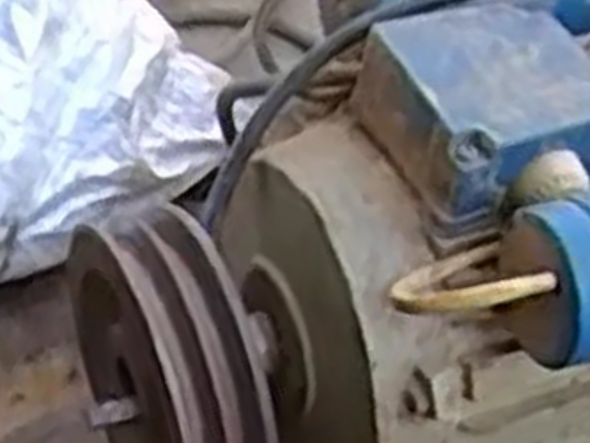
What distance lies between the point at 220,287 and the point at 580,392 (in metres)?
0.139

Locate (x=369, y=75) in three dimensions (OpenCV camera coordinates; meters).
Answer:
(0.027, -0.054, 0.507)

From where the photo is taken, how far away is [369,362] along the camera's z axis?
477 mm

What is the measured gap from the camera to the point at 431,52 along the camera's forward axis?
1.634ft

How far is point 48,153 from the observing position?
649 millimetres

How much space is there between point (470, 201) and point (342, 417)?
0.097 meters

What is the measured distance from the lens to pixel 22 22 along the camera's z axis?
636 mm

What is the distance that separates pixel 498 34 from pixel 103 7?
0.245 metres

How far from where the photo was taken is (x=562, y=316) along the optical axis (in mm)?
444

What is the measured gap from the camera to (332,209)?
1.614ft

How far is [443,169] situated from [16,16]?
25.1 centimetres

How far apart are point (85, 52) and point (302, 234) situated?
0.207 metres

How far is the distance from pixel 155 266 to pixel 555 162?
147 mm

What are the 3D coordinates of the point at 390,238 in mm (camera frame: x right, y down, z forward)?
(34, 6, 484)

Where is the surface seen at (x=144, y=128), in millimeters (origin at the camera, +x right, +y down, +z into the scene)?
(-76, -47, 696)

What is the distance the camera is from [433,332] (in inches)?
18.98

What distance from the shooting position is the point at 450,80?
1.604 feet

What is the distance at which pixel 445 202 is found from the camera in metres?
0.478
